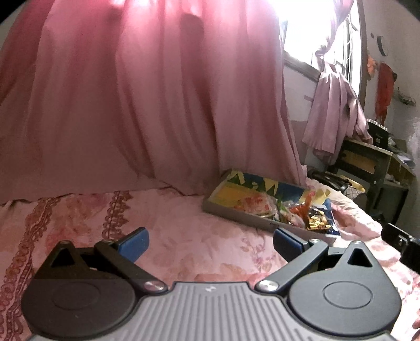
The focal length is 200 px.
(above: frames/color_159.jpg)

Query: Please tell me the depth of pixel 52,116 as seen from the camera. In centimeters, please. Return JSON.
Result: {"value_cm": 37.7}
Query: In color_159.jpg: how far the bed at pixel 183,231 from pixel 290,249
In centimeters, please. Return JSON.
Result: {"value_cm": 29.9}
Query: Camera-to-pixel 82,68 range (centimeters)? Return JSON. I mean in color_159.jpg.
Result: {"value_cm": 39.7}
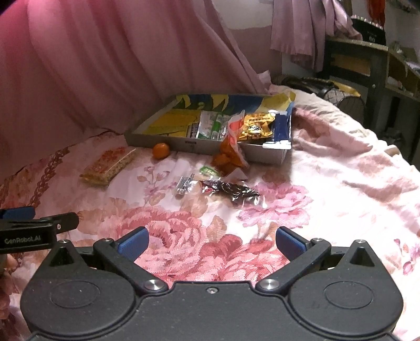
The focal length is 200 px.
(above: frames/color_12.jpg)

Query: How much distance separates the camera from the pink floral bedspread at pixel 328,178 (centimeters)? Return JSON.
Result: {"value_cm": 28.8}
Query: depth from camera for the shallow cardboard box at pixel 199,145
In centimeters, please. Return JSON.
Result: {"value_cm": 34.6}
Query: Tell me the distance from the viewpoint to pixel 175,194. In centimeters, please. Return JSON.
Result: {"value_cm": 28.2}
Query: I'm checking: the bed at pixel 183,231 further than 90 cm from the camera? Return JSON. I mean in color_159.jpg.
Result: {"value": false}
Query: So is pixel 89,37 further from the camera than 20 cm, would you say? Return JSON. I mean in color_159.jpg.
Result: {"value": true}
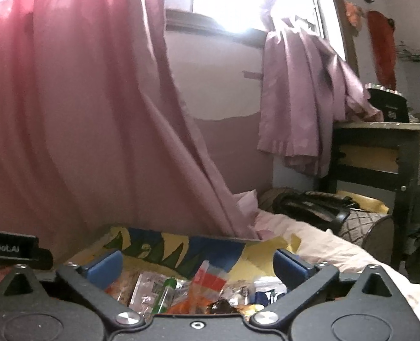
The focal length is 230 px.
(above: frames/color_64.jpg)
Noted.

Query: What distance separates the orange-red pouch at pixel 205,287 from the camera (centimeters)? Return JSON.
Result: {"value_cm": 20.7}
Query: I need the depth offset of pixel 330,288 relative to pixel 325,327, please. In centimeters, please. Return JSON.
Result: {"value_cm": 2.8}
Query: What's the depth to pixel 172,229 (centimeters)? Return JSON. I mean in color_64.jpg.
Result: {"value_cm": 42.4}
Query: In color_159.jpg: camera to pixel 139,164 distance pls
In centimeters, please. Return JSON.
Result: {"value_cm": 56.2}
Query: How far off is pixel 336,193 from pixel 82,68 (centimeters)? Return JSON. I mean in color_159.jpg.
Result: {"value_cm": 89.4}
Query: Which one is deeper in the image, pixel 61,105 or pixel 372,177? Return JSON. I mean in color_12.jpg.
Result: {"value": "pixel 61,105"}
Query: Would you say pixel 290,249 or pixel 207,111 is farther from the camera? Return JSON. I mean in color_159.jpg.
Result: {"value": "pixel 207,111"}
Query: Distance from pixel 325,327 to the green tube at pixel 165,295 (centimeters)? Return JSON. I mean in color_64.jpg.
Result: {"value_cm": 26.0}
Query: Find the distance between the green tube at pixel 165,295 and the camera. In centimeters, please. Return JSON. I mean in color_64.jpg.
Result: {"value_cm": 26.2}
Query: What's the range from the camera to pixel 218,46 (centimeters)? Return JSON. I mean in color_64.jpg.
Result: {"value_cm": 60.0}
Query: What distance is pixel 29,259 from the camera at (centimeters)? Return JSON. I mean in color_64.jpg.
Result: {"value_cm": 11.1}
